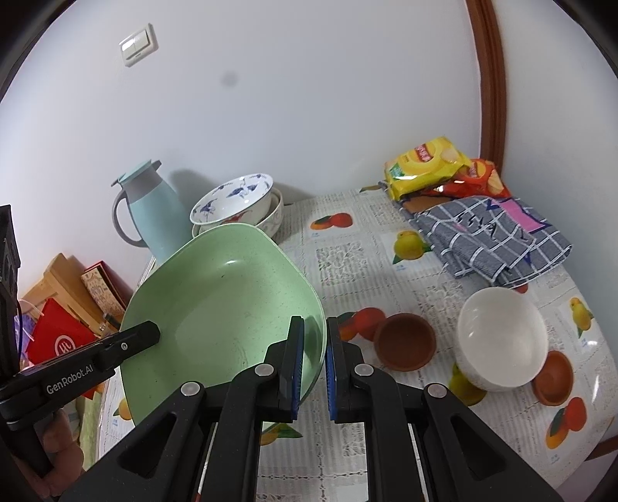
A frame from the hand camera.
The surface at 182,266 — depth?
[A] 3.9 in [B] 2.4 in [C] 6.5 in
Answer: C
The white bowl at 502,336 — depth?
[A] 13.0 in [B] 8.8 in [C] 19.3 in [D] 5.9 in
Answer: B
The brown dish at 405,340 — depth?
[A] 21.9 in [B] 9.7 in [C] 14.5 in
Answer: B
